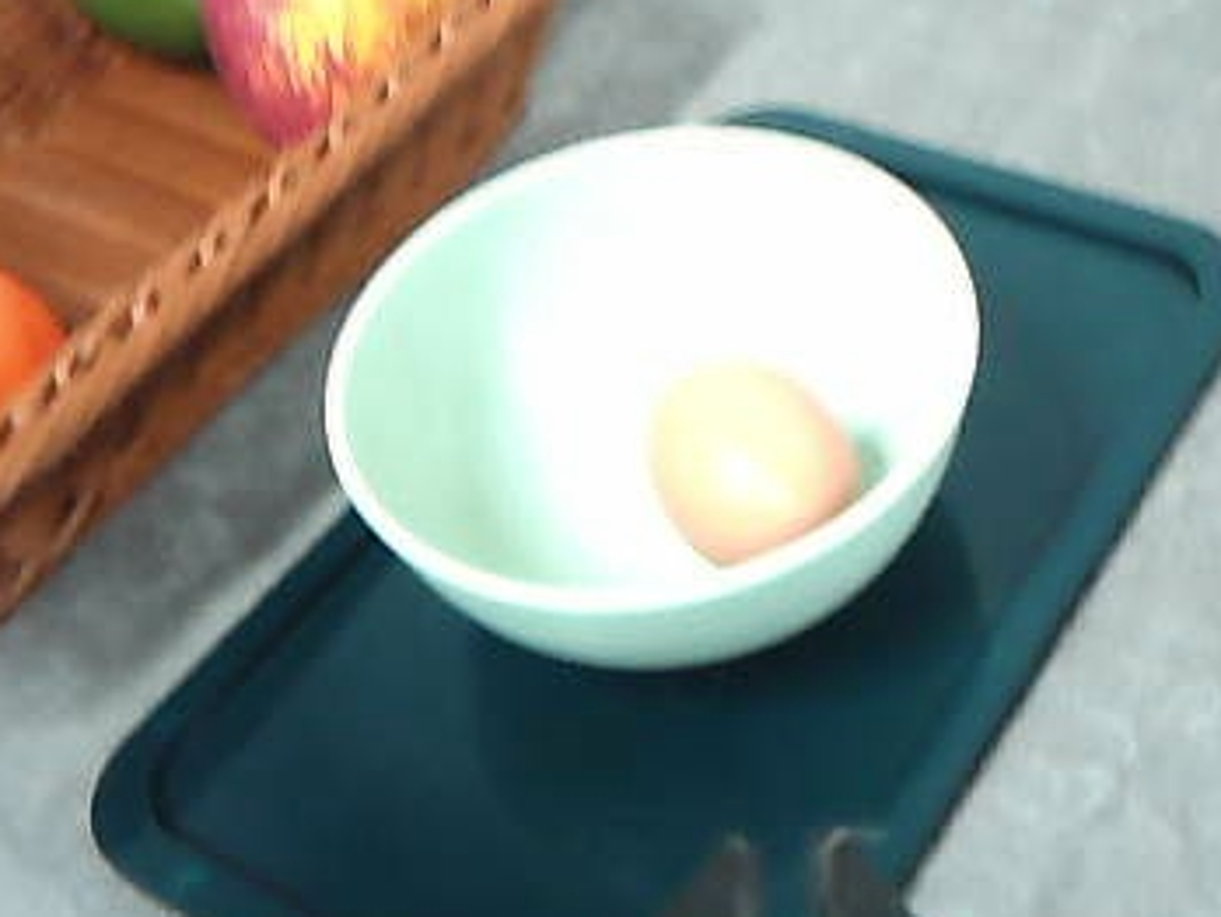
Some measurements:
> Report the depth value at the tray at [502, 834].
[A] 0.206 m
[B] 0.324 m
B
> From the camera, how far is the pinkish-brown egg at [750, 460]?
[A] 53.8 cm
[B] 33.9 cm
B
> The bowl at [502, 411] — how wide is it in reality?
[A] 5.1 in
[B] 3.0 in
A
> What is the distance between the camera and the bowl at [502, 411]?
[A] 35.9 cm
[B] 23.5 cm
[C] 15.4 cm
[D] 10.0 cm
A
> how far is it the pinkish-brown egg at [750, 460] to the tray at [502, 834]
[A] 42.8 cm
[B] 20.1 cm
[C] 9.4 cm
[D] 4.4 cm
C
